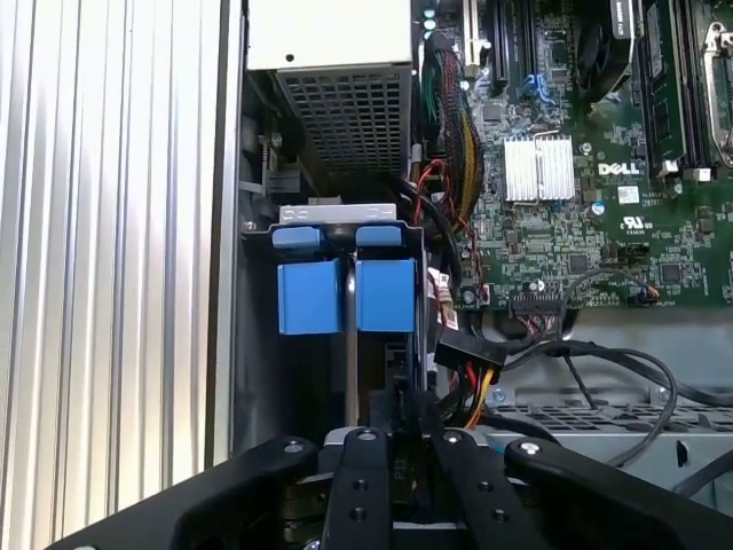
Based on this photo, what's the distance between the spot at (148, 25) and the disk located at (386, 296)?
About 35.3cm apart.
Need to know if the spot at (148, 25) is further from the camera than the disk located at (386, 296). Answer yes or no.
Yes
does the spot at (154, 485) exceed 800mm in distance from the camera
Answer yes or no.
No
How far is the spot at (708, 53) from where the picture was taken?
Depth: 30.1cm.
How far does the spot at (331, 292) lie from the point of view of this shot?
That's 16.6cm.
